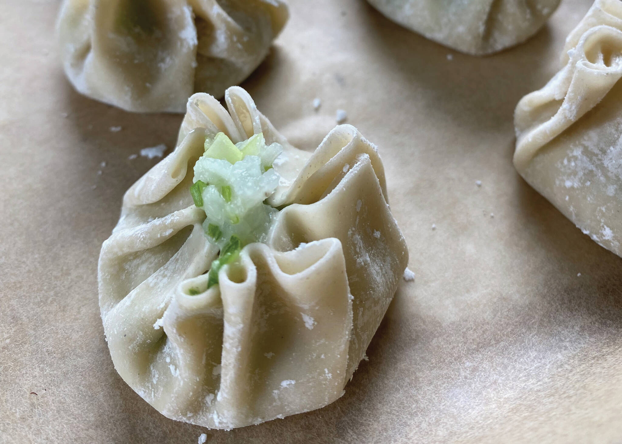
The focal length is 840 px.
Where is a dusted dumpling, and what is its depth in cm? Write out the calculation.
Position in the image: (261, 281)
Edge pixels: (169, 415), (338, 127)
Size in the image = √((338 − 169)² + (415 − 127)²) = 334 px
True size ≈ 5.3 cm
Depth = focal length × true size / size in the image = 840 × 5.3 / 334 = 13.3 cm
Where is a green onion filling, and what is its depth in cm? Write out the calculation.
Position in the image: (235, 194)
Edge pixels: (215, 284), (242, 141)
Size in the image = √((242 − 215)² + (284 − 141)²) = 146 px
True size ≈ 2.2 cm
Depth = focal length × true size / size in the image = 840 × 2.2 / 146 = 12.7 cm
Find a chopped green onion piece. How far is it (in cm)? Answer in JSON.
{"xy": [224, 259], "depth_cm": 12.6}
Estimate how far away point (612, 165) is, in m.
0.15
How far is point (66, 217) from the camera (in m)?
0.17
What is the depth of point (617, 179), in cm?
14.8
